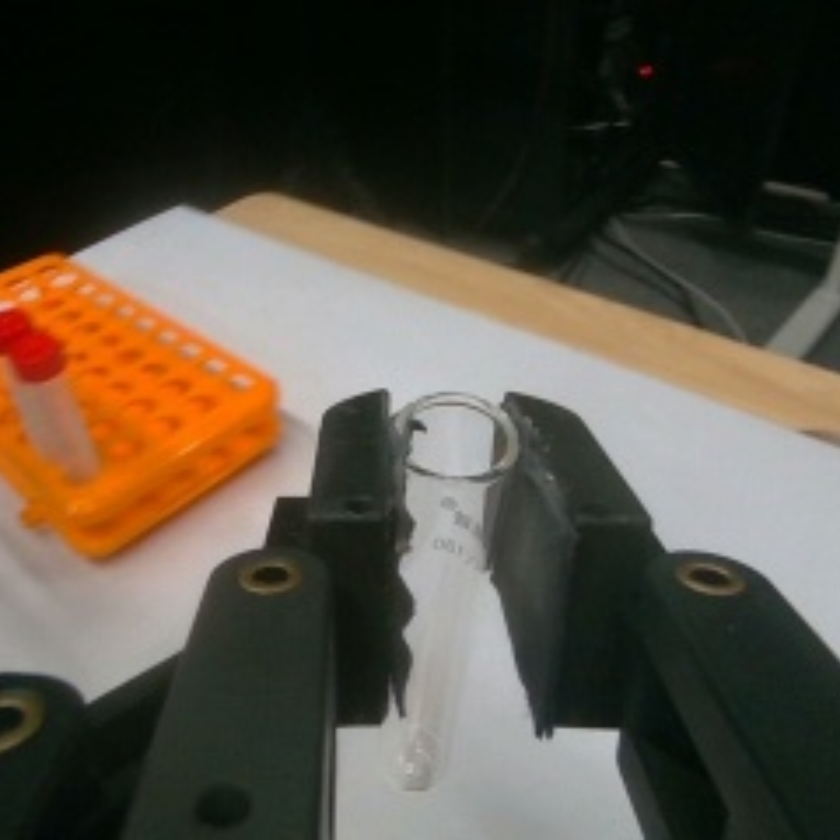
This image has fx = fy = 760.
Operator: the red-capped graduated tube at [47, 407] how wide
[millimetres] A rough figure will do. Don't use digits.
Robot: Twenty-four millimetres
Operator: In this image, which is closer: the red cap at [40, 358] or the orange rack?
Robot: The red cap
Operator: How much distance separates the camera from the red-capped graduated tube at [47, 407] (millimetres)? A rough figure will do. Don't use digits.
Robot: Three hundred seven millimetres
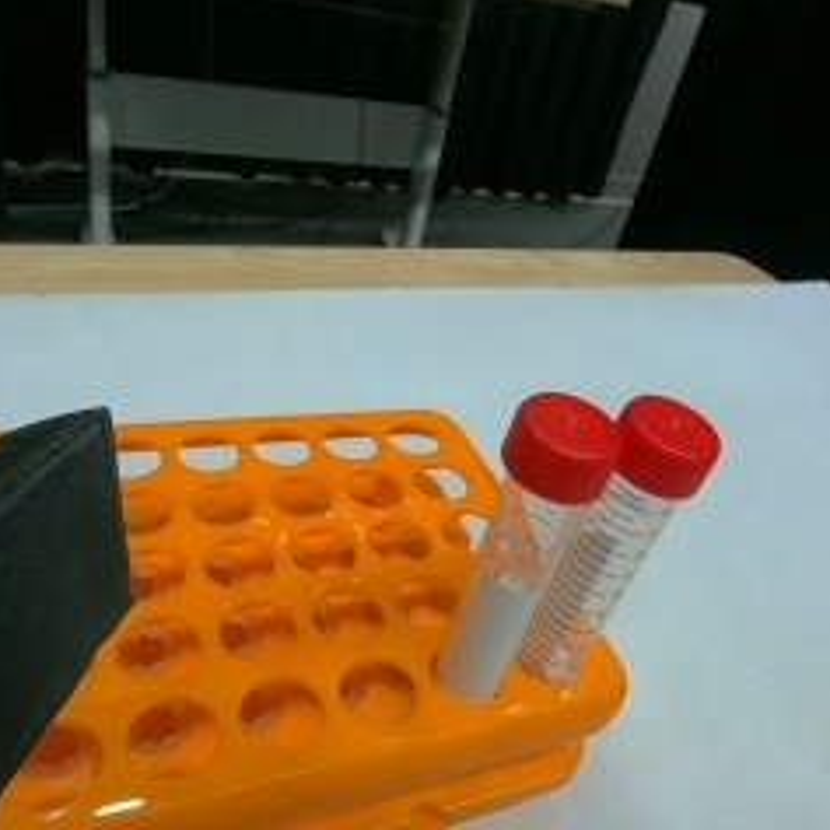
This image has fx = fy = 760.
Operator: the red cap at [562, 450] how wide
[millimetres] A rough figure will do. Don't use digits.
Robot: Twenty millimetres
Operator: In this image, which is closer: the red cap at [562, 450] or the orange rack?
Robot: The red cap
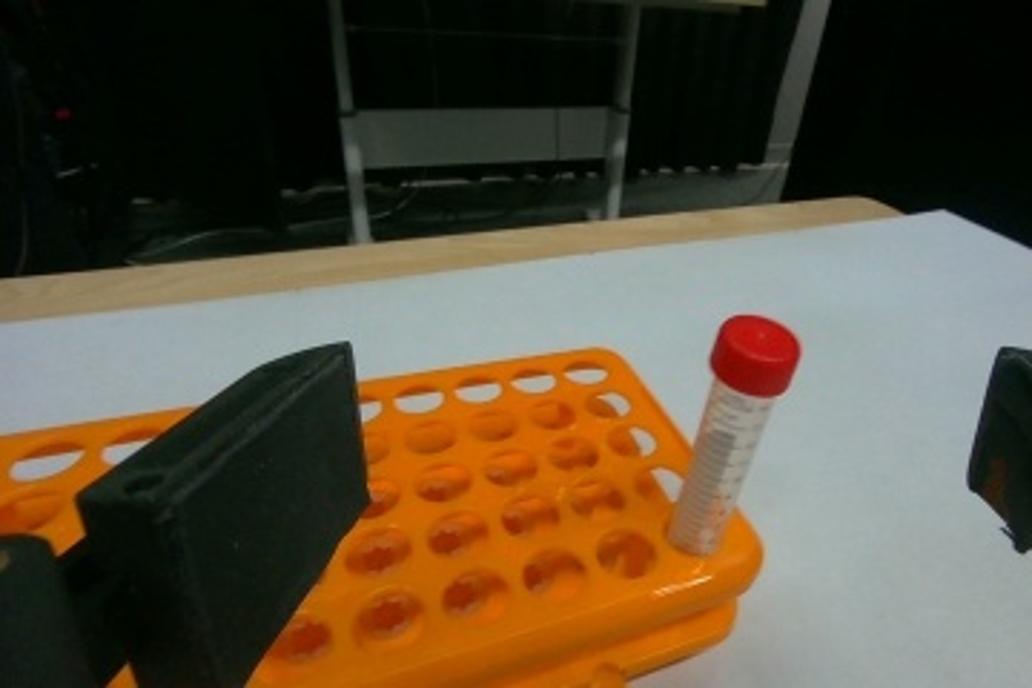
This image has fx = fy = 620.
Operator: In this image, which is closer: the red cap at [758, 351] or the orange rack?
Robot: The red cap
